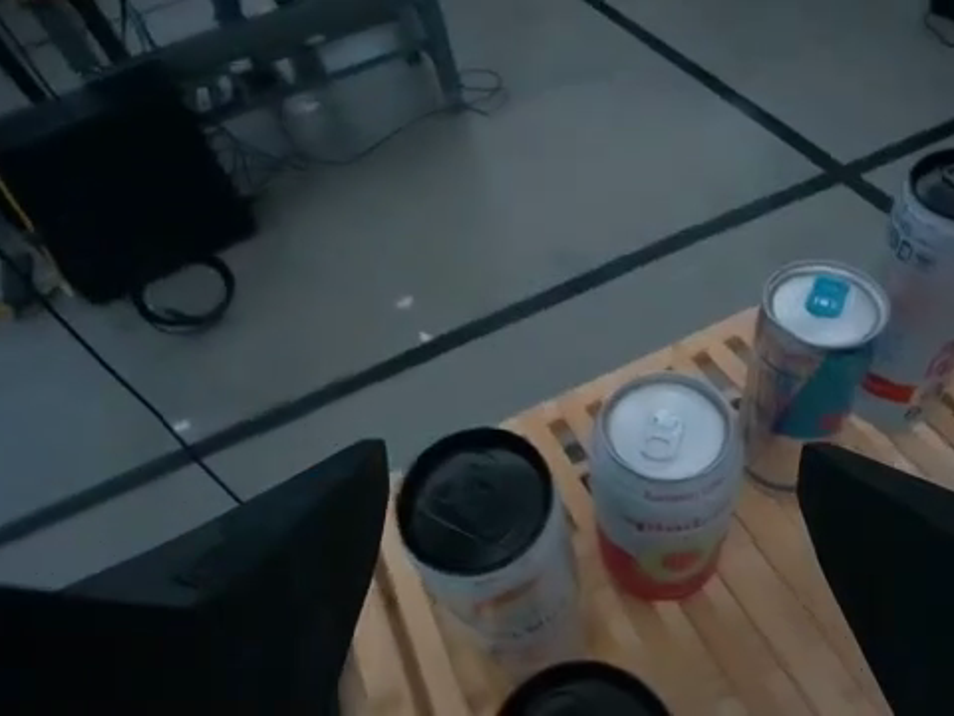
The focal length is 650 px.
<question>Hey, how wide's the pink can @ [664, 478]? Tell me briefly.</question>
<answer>Something like 6.0 cm.</answer>
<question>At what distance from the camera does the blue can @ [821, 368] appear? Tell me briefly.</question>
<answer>About 26.8 cm.</answer>
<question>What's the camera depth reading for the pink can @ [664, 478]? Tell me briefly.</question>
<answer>Roughly 24.4 cm from the viewpoint.</answer>
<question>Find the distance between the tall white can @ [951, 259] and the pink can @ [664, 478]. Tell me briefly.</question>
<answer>Close to 15.8 cm.</answer>
